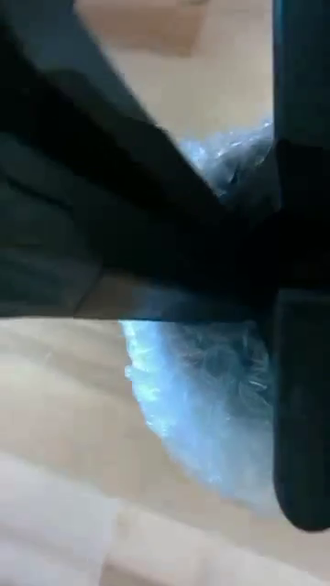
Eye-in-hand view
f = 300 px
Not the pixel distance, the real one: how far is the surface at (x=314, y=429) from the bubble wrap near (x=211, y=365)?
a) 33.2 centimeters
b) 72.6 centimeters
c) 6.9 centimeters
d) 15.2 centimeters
c
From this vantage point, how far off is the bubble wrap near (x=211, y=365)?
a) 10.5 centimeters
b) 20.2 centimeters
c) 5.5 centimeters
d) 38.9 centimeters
a
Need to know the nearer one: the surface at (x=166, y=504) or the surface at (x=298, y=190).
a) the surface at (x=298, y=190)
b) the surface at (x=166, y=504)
a
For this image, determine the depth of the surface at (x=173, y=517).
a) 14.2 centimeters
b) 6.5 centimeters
a
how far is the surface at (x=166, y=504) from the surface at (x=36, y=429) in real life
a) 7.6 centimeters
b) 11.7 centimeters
a
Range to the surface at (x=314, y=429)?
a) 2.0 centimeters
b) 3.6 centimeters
b
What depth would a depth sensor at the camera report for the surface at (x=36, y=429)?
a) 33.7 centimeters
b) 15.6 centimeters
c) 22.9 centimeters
b
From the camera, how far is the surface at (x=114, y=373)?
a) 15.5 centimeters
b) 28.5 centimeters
a
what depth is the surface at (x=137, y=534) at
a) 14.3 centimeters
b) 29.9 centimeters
a
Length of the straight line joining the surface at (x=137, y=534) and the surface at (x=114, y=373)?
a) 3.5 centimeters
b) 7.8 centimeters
b
